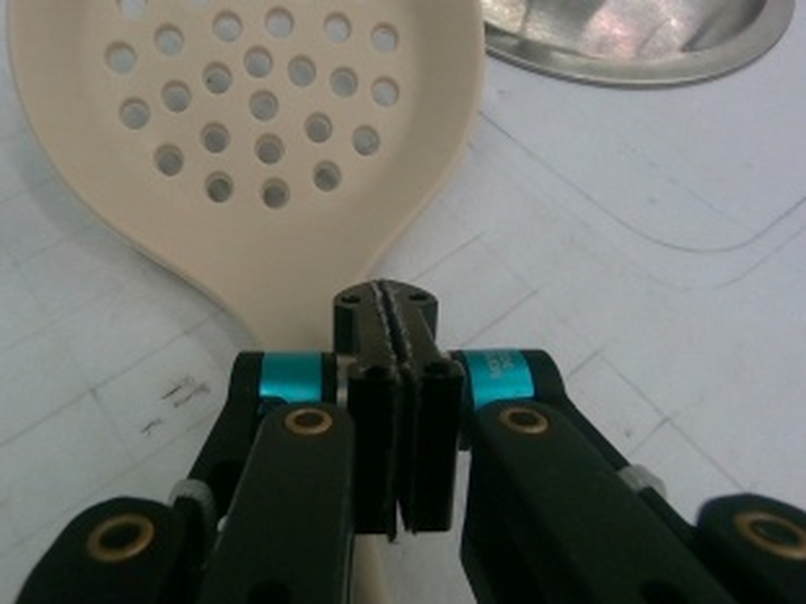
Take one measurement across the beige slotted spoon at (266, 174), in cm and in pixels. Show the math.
Real size ≈ 7.9 cm
Opposite edges: (63, 174), (447, 174)
Size in pixels = 447 - 63 = 384 px
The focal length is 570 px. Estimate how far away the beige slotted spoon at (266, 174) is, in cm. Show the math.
Depth = focal length · real size / size in pixels = 570 · 7.9 / 384 = 11.7 cm
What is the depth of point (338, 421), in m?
0.068
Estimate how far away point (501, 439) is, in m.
0.065
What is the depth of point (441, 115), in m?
0.126
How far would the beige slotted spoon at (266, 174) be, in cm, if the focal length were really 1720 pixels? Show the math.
Depth = focal length · real size / size in pixels = 1720 · 7.9 / 384 = 35.4 cm
